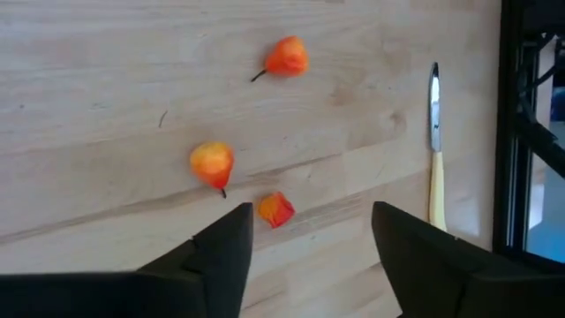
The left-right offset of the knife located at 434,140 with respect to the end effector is 17.5 centimeters right.
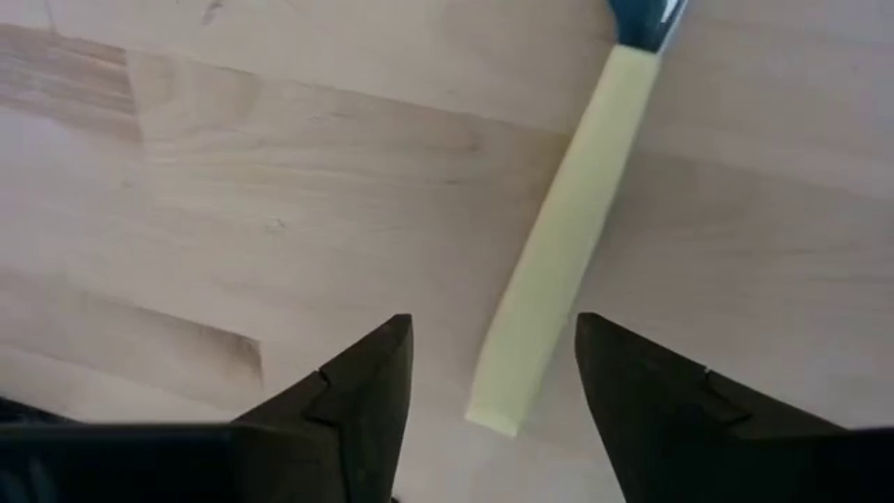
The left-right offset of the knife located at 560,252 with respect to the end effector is 1.7 centimeters right.
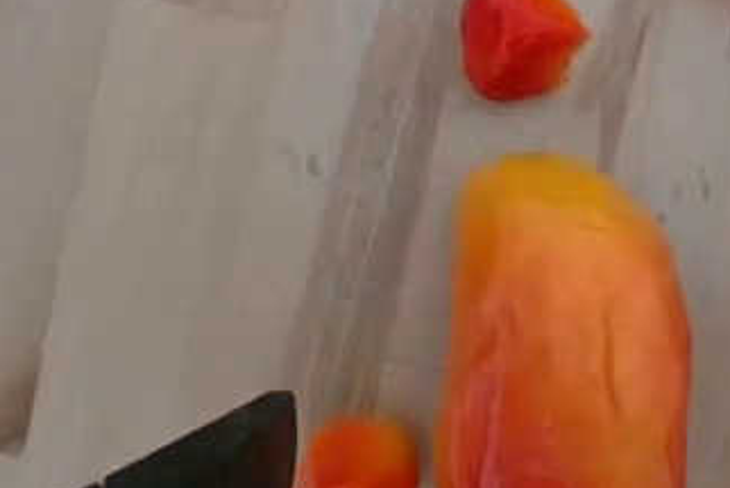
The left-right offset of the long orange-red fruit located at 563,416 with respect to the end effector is 1.1 centimeters right.
